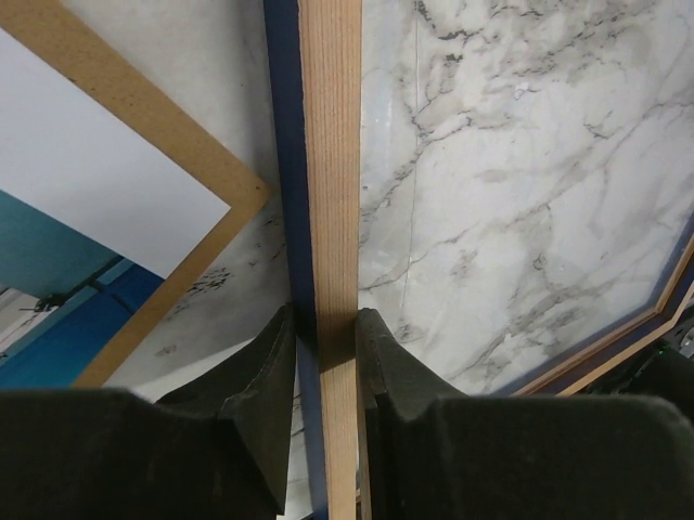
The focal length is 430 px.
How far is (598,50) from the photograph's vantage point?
167 mm

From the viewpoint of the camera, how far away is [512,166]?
0.175m

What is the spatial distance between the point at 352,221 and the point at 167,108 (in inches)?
2.12

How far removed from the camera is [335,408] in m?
0.160

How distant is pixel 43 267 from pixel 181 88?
0.173 feet

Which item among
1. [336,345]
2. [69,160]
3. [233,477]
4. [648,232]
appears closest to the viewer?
[233,477]

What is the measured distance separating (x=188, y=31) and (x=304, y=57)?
0.090 feet

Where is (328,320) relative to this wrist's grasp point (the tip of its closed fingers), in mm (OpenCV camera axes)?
(-1, -1, -15)

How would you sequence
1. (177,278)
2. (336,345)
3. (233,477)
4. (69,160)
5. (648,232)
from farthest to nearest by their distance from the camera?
(648,232) → (336,345) → (177,278) → (69,160) → (233,477)

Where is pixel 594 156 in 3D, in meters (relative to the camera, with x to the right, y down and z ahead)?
(0.118, -0.053, 0.203)

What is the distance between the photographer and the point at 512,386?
0.293 meters

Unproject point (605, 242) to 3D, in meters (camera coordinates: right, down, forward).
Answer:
(0.156, -0.014, 0.256)

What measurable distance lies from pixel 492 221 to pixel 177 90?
13.8 centimetres

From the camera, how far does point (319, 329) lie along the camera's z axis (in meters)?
0.135

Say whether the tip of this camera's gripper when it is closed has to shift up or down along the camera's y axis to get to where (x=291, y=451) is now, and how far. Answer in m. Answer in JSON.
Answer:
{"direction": "down", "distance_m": 0.067}

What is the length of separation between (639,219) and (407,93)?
8.42 inches

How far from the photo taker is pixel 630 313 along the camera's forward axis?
34.5cm

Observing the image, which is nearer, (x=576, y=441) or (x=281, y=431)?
(x=576, y=441)

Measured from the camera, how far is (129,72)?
8.9cm

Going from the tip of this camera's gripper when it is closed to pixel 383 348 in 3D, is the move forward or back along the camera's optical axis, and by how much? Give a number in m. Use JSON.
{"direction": "back", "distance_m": 0.046}

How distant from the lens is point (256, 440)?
2.97 inches

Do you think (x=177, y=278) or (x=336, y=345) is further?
(x=336, y=345)

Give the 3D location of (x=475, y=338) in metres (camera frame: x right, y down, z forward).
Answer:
(0.069, 0.040, 0.232)

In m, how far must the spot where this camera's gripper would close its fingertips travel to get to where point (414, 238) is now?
0.046

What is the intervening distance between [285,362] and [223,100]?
6.9 centimetres

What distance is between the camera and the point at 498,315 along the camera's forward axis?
232 millimetres

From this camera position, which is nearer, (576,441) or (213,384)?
(576,441)
